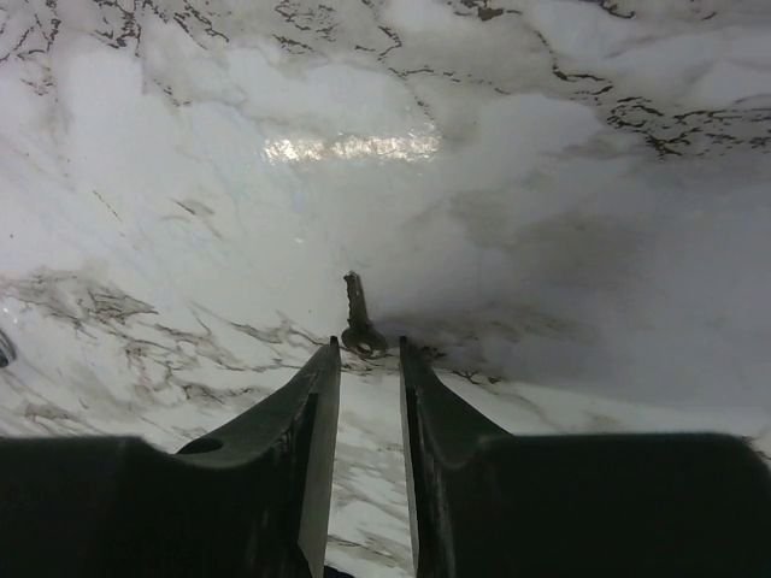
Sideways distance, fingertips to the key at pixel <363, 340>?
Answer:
Roughly 2 millimetres to the left for the key at pixel <363, 340>.
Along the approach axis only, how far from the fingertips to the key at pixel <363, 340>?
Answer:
I'd say 7 millimetres.
